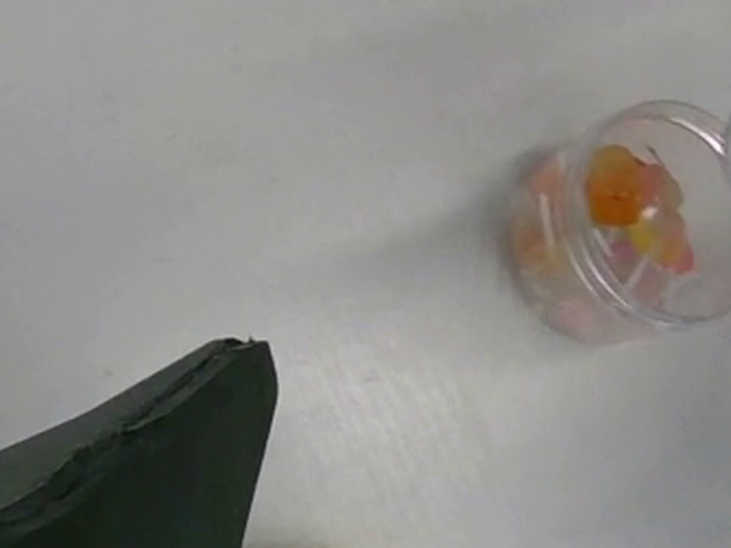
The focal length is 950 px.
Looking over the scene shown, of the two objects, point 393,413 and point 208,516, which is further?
point 393,413

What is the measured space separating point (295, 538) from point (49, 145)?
151 millimetres

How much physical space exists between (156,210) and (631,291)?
167mm

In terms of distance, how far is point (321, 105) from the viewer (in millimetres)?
352

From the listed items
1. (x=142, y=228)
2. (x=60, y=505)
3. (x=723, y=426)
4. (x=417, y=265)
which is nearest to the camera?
(x=60, y=505)

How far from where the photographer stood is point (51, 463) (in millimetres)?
98

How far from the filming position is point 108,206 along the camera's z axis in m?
0.33

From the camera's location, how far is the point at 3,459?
4.04 inches

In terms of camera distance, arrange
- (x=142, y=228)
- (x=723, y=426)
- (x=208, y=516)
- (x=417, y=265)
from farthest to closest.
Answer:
(x=723, y=426) → (x=417, y=265) → (x=142, y=228) → (x=208, y=516)

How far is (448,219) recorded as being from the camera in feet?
1.17

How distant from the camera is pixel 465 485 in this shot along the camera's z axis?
1.120ft

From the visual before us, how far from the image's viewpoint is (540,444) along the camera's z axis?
1.156ft

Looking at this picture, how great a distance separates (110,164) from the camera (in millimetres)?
327

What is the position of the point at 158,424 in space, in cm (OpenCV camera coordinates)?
(-2.2, 1.7, 11.0)

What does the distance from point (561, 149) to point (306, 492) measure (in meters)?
0.17

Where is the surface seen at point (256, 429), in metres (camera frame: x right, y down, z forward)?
(-0.016, 0.023, 0.147)

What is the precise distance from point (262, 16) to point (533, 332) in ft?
0.51

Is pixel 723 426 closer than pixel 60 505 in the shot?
No

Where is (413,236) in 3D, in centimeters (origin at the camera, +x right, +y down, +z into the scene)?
(1.9, -1.4, 35.3)

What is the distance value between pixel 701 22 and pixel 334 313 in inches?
8.58

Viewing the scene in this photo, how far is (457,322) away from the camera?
35.1cm

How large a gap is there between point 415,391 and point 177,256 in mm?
94
